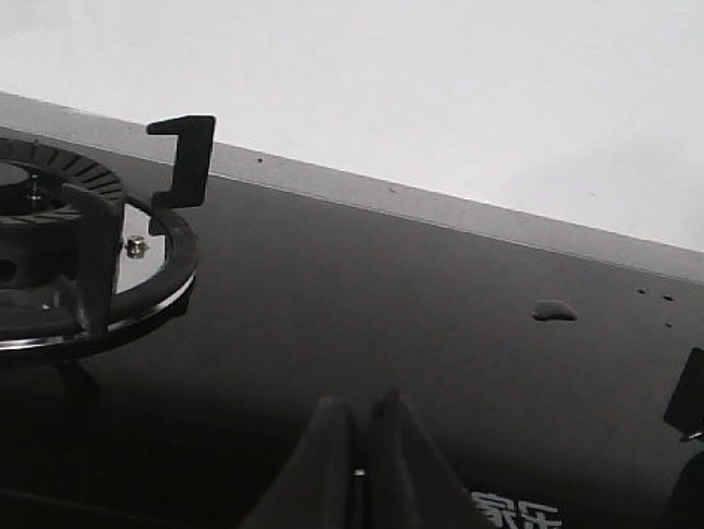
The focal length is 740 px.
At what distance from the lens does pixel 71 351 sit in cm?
27.5

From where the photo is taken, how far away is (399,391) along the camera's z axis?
0.297 metres

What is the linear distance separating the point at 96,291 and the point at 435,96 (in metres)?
0.344

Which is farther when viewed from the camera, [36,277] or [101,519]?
[36,277]

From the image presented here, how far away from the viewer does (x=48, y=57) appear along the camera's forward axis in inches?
21.03

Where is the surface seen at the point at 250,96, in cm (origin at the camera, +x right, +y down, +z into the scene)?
(-7.4, -12.4, 54.2)

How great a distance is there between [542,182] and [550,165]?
14 millimetres

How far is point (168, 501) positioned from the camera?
0.715 ft

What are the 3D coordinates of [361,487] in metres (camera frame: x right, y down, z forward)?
(0.002, 0.035, 0.117)

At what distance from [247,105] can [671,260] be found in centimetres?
33.2

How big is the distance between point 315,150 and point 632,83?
9.36 inches

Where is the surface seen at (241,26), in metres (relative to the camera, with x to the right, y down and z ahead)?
(-0.078, -0.169, 0.522)

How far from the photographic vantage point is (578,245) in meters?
0.521

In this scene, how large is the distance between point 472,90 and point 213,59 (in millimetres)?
190

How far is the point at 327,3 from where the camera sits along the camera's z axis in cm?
51.6

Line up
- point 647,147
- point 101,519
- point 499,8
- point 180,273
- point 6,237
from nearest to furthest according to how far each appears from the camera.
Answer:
point 101,519 → point 6,237 → point 180,273 → point 499,8 → point 647,147

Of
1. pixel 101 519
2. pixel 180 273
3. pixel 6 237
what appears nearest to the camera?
pixel 101 519

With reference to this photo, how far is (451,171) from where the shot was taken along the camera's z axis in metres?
0.561

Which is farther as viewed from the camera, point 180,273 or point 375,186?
point 375,186

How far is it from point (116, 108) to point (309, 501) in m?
0.514

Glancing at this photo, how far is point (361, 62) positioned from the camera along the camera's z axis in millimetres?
531

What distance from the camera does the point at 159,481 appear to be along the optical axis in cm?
22.5
